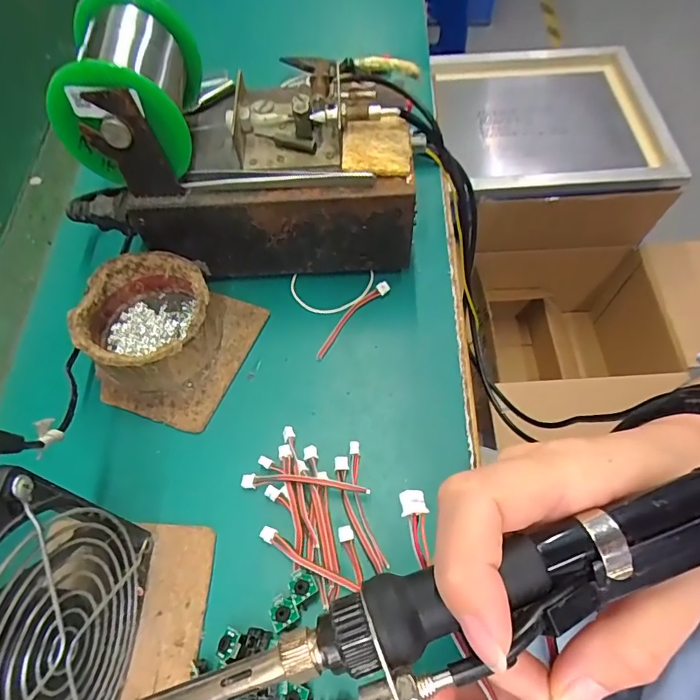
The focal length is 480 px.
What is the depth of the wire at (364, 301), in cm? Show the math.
Endpoints: (316, 356), (389, 284)
True span ≈ 7.0 cm
Span in pixels = √((389 − 316)² + (356 − 284)²) = 103 px
Distance = focal length × true span / span in pixels = 480 × 7.0 / 103 = 32.6 cm
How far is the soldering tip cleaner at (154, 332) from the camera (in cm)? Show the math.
Endpoints: (67, 324), (222, 325)
True span ≈ 10.1 cm
Span in pixels = √((222 − 67)² + (325 − 324)²) = 155 px
Distance = focal length × true span / span in pixels = 480 × 10.1 / 155 = 31.3 cm
